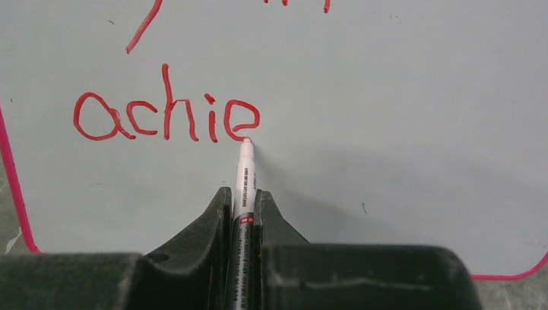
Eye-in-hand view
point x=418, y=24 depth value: 0.176 metres
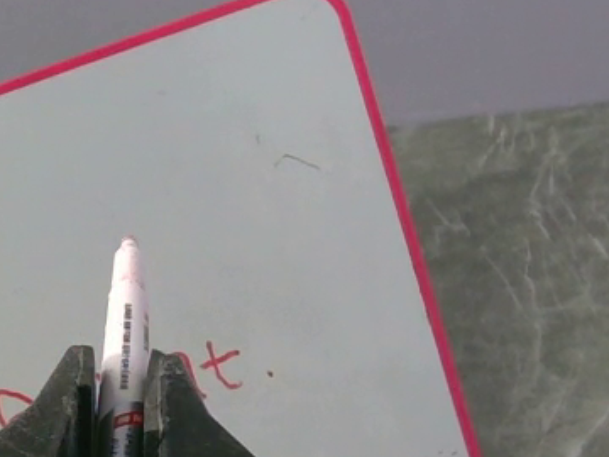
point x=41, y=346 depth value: 0.368 metres
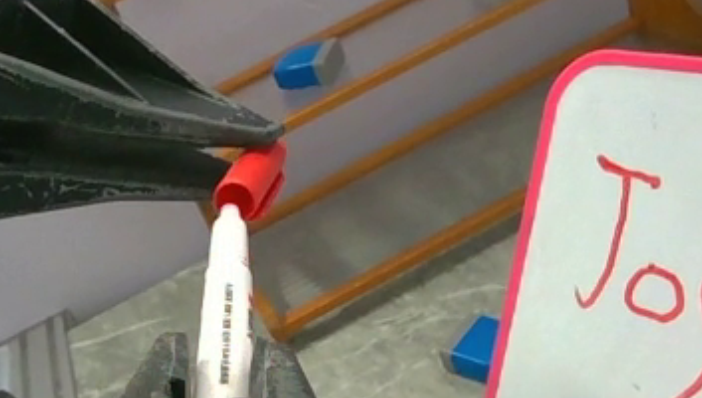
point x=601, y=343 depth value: 0.349 metres
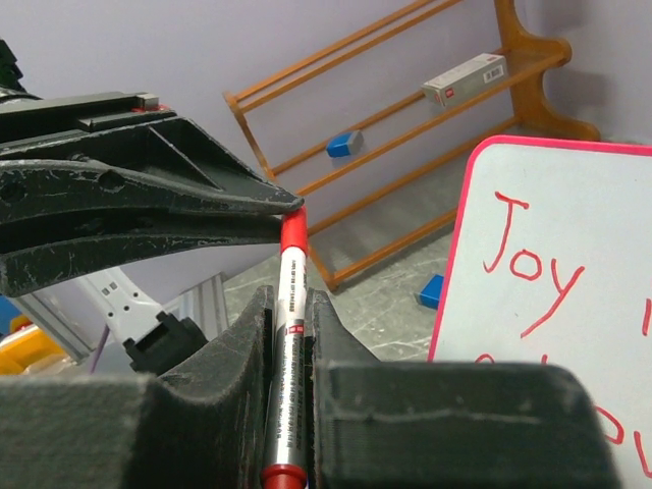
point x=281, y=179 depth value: 0.746 metres
